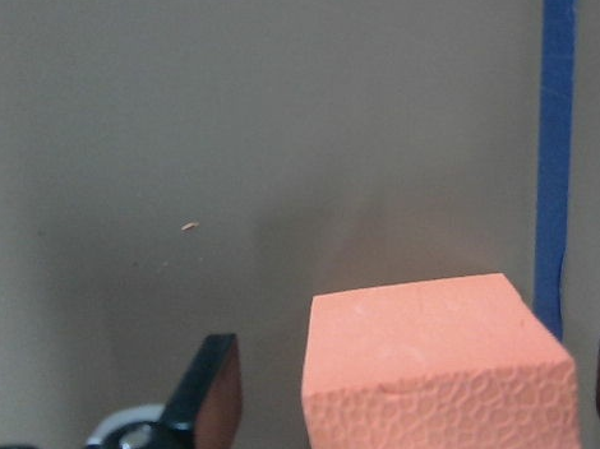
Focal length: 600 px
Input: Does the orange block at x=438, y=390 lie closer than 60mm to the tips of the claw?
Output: yes
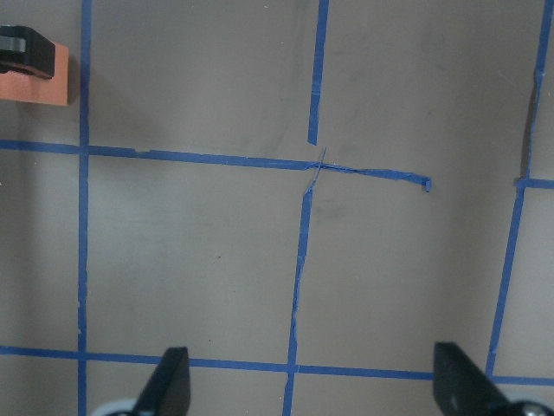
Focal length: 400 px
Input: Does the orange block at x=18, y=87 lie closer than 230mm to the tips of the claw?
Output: no
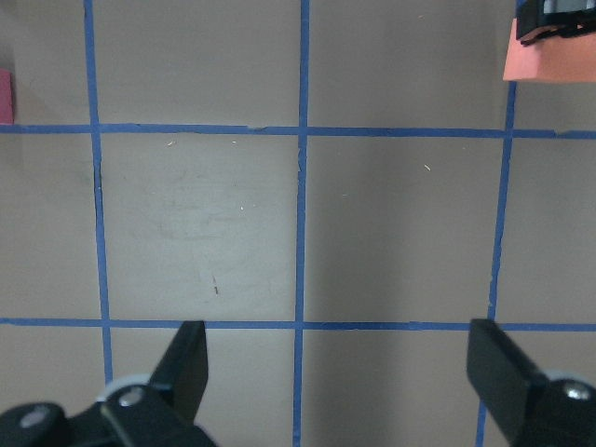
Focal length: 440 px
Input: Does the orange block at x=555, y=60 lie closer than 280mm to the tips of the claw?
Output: no
